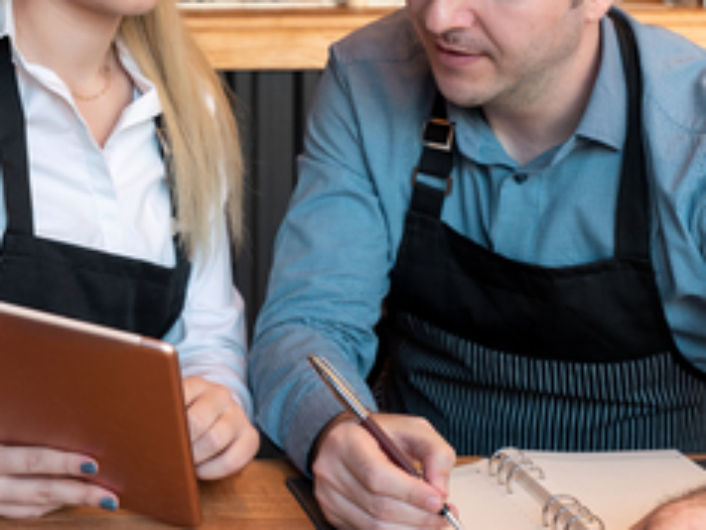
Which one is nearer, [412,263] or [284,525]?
[284,525]

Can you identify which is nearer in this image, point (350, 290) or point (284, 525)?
point (284, 525)

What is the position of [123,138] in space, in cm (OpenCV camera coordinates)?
(-23, -13, 166)

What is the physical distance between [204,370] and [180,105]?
0.28 meters

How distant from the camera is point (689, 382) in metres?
1.73

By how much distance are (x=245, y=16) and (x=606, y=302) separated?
5.90ft

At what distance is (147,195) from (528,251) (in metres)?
0.40

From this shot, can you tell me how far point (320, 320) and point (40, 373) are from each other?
0.54m

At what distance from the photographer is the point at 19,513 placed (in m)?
1.23

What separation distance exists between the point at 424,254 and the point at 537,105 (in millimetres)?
197

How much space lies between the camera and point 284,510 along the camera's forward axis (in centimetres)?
129

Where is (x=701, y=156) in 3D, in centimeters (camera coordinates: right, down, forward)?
(33, -10, 157)

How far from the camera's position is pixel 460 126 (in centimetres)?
171

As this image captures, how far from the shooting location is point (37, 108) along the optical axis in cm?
163

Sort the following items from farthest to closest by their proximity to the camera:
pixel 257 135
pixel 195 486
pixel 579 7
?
pixel 257 135 → pixel 579 7 → pixel 195 486

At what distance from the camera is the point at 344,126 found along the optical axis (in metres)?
1.75

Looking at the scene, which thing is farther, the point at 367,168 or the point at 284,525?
the point at 367,168

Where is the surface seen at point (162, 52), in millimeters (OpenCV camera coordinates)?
(-198, -221, 1707)

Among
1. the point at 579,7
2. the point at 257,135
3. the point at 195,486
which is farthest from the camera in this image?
the point at 257,135

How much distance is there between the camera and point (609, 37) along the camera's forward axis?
1.69 meters

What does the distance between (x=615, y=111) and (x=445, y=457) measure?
55 centimetres

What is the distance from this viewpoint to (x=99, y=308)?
64.0 inches

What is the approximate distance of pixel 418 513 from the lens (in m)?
1.19
